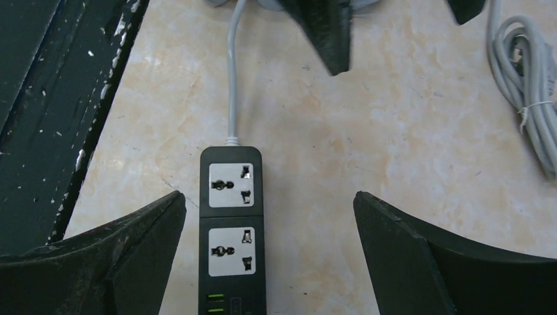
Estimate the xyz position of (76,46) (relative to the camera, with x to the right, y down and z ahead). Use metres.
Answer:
(-0.184, -0.103, 0.255)

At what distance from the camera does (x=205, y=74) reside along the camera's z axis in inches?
10.59

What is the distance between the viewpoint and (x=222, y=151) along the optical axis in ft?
0.74

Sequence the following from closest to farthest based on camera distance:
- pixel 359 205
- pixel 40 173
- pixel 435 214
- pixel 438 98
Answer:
pixel 359 205
pixel 40 173
pixel 435 214
pixel 438 98

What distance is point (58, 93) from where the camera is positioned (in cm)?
24.4

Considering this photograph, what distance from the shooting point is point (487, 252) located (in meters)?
0.07

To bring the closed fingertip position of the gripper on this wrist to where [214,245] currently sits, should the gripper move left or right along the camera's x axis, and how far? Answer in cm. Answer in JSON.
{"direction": "left", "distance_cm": 4.3}

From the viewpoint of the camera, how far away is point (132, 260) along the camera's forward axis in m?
0.09

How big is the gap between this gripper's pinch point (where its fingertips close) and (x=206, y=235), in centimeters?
8.5

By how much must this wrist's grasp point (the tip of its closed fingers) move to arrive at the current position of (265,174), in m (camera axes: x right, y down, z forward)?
(-0.008, -0.007, 0.107)

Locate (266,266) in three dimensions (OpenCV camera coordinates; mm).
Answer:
(-11, 91, 239)

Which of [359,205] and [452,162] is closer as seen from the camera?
[359,205]

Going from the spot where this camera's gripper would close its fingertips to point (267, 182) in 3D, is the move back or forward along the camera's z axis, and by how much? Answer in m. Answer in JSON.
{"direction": "forward", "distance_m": 0.106}

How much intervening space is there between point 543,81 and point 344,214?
0.24 metres

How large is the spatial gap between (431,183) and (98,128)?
0.31m

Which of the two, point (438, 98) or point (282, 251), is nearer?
point (282, 251)

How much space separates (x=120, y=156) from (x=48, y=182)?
0.188 feet

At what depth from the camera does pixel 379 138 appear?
28.0 centimetres

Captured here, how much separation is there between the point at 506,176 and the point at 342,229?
18.9 cm

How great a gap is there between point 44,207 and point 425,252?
10.60 inches

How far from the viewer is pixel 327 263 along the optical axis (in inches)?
9.72

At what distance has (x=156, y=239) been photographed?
113 mm

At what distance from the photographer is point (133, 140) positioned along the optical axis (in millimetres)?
246

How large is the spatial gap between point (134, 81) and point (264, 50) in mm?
126

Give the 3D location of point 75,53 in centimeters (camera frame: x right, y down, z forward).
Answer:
(-18.4, -9.6, 25.4)

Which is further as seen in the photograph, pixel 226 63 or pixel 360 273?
pixel 226 63

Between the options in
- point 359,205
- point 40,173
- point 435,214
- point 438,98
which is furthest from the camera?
point 438,98
